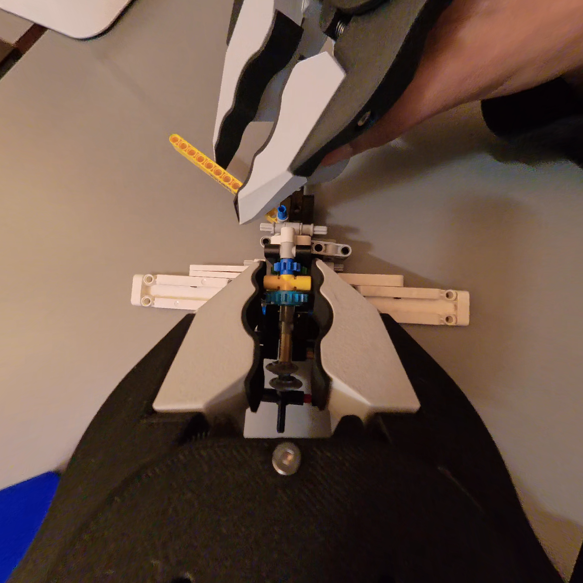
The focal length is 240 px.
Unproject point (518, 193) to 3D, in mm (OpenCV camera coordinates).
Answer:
(171, -74, 184)

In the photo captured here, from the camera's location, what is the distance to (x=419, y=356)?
0.078 meters

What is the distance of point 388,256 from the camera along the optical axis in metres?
0.182

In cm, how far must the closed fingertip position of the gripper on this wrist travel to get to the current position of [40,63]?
34.2

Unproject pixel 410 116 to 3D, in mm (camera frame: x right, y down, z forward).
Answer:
(53, -78, 109)

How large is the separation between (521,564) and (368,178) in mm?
208

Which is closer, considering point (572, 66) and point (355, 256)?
point (572, 66)

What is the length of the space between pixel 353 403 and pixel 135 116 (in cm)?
29.4

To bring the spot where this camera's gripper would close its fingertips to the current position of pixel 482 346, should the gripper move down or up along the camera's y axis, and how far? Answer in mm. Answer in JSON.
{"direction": "down", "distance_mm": 51}

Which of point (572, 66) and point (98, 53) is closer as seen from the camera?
point (572, 66)

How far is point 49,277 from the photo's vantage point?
196mm

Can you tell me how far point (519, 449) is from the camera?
0.493 ft

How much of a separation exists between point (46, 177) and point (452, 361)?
0.359 meters

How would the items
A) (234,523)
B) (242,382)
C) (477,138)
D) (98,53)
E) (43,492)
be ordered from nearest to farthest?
(234,523) < (242,382) < (43,492) < (477,138) < (98,53)

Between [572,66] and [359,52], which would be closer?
[359,52]

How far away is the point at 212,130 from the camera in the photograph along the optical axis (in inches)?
8.46

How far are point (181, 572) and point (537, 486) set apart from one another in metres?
0.210

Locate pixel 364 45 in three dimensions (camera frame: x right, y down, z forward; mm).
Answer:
(23, -79, 78)

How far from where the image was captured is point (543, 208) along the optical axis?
0.593ft

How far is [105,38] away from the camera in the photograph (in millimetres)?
246

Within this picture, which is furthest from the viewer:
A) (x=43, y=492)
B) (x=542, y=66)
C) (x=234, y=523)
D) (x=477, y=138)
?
(x=477, y=138)

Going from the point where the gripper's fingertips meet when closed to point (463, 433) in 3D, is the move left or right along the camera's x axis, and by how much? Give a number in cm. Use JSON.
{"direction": "right", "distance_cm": 4.1}

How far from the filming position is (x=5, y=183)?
217 millimetres

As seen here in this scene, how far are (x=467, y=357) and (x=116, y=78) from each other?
0.384 meters

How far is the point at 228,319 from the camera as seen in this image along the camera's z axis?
0.092 m

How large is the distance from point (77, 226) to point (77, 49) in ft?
0.643

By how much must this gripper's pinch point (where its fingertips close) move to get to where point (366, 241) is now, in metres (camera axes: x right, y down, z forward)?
(0.057, -0.024, 0.032)
